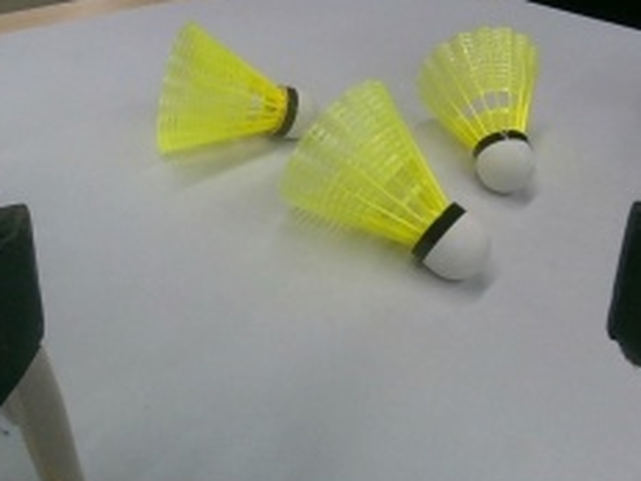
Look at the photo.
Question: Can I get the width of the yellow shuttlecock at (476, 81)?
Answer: 5.0 centimetres.

